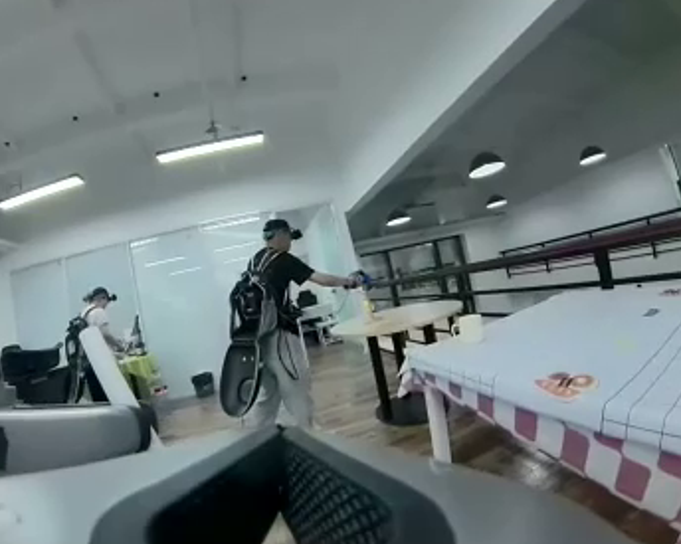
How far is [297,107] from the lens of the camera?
3721 millimetres

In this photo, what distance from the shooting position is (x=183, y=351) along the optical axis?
3665 mm

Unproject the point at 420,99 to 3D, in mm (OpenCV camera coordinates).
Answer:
(717, -1451, 2387)

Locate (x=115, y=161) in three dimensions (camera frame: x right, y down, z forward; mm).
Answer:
(-3145, -1657, 3406)

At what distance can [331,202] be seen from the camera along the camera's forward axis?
176.60 inches

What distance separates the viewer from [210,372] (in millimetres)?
3710

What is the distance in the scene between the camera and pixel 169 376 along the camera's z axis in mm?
3563

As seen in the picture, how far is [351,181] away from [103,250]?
3756 mm

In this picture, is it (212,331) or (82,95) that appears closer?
(82,95)

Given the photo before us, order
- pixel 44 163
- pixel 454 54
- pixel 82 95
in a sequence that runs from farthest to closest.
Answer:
1. pixel 44 163
2. pixel 82 95
3. pixel 454 54

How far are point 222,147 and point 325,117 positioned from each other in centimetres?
184.4

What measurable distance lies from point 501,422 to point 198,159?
4.59 metres

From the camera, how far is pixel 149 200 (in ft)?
12.27

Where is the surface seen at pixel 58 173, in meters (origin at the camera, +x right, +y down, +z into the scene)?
(-3.953, -1.507, 3.026)

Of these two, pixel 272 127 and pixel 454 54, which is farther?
pixel 272 127

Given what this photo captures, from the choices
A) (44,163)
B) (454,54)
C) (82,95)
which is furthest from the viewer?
(44,163)

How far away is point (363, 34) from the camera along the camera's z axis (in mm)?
2740

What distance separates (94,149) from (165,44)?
1802 millimetres

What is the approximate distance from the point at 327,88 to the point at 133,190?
3.11 m

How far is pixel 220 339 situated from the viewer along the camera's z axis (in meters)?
3.84

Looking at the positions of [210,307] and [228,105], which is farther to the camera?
[210,307]

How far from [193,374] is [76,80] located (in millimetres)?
3947

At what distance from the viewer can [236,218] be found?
4079mm
